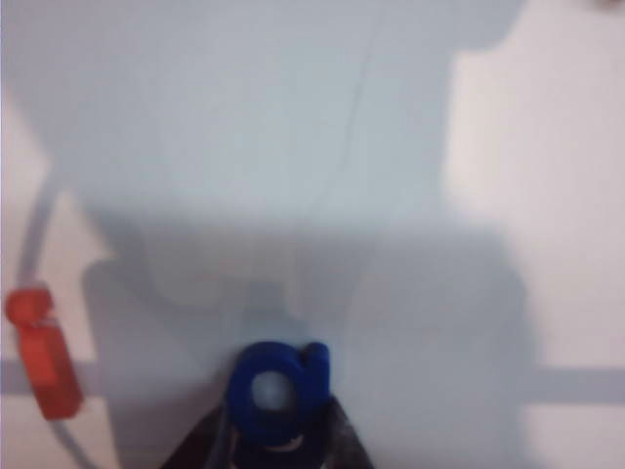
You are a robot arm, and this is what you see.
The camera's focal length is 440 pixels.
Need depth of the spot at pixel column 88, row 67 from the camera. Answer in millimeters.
I'd estimate 81 millimeters.

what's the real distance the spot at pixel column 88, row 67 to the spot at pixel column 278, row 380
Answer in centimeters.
I get 7.5 centimeters.

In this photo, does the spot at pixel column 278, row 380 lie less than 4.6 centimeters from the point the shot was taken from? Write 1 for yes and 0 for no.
0

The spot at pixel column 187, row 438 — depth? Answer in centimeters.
The camera is 8.1 centimeters from the spot at pixel column 187, row 438.

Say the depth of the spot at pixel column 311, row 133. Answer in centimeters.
Roughly 8.5 centimeters from the viewpoint.

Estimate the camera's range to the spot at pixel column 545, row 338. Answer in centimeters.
The depth is 10.1 centimeters.

